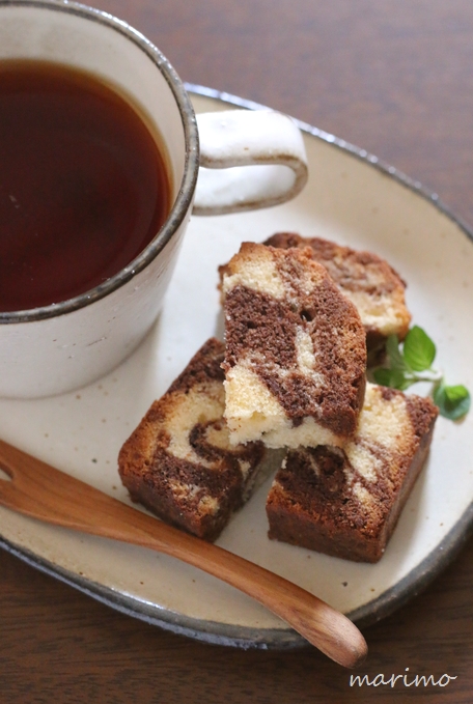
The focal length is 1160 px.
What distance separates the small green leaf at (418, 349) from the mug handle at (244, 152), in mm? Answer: 83 mm
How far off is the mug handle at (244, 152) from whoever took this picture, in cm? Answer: 32.2 cm
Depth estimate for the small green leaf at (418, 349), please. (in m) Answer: 0.355 m
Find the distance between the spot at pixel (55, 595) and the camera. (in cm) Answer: 33.9 cm
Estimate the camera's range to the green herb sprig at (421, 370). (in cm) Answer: 35.4 cm
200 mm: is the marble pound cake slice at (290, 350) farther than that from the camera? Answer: yes
